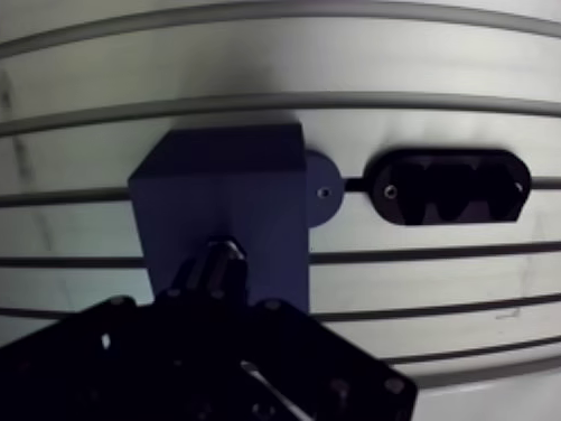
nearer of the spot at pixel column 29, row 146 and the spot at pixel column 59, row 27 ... the spot at pixel column 59, row 27
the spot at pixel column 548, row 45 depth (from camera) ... 20 cm
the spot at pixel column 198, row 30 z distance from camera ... 21 cm
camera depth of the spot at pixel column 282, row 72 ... 22 cm
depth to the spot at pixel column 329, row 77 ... 22 cm
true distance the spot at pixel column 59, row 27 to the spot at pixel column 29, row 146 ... 8 cm
